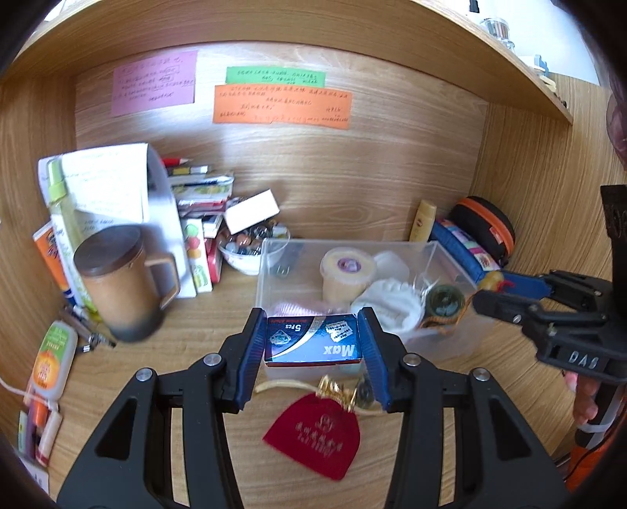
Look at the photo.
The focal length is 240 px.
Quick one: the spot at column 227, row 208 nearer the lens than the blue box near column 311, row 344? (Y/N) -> N.
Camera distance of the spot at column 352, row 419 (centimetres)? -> 17.1 cm or so.
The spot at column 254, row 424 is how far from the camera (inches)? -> 6.8 in.
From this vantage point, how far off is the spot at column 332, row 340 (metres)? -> Somewhere near 0.113 m.
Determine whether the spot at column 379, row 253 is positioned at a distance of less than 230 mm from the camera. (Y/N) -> N.
